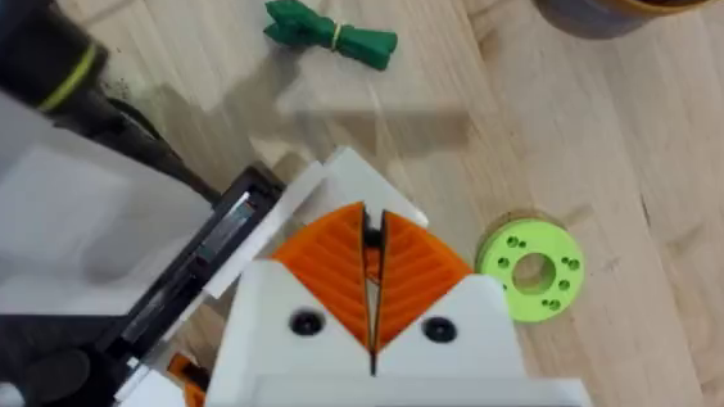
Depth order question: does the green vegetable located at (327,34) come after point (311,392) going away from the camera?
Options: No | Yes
Yes
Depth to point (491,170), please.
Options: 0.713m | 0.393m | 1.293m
0.393m
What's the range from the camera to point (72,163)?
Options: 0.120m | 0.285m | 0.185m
0.120m
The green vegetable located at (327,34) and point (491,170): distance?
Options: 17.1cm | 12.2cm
17.1cm
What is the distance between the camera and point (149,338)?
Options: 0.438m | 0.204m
0.204m
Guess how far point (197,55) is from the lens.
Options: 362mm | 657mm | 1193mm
362mm
